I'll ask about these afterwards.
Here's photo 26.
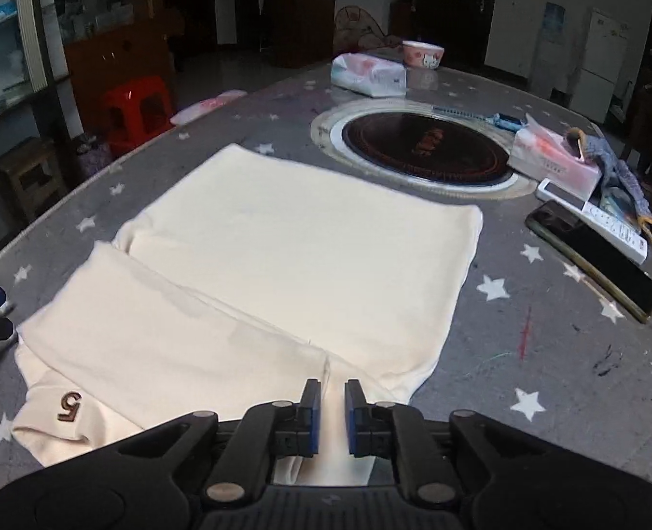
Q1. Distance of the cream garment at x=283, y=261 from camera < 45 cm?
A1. yes

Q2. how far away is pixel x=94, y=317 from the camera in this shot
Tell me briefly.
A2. Depth: 20.4 cm.

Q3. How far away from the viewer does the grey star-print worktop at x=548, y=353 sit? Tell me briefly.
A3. Somewhere near 21.3 cm.

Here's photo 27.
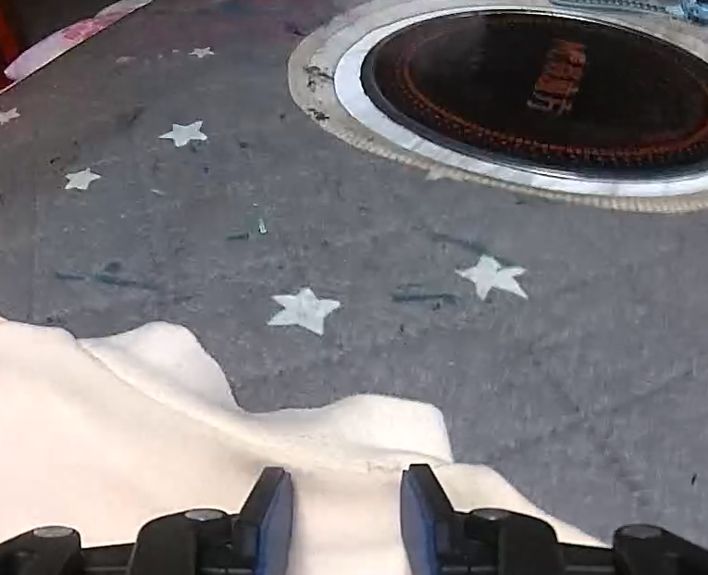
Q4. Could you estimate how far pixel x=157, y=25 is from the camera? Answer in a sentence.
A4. It's 48.2 cm away.

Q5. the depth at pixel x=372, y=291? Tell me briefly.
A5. Approximately 24.2 cm.

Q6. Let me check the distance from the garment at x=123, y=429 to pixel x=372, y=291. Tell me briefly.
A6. approx 10.8 cm

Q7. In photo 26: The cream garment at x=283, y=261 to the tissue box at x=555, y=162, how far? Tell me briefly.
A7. approx 34.9 cm

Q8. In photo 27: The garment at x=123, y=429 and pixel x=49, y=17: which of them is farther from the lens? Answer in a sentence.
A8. The more distant is pixel x=49, y=17.

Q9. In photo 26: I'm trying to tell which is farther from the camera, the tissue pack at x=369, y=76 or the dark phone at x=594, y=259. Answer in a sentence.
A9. The more distant is the tissue pack.

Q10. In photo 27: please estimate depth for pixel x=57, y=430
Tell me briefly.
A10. Approximately 16.5 cm.

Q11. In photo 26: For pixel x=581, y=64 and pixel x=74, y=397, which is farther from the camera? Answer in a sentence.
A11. My answer is pixel x=581, y=64.

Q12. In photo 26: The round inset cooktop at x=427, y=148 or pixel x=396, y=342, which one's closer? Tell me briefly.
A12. Going with pixel x=396, y=342.

